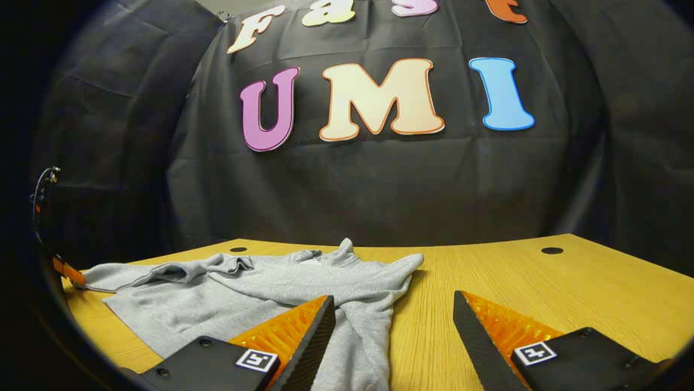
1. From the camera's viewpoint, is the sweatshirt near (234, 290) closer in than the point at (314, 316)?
no
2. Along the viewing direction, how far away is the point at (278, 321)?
110 millimetres
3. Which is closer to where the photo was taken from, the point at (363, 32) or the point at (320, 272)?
the point at (320, 272)
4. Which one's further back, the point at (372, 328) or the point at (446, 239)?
the point at (446, 239)
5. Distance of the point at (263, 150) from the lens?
803 millimetres
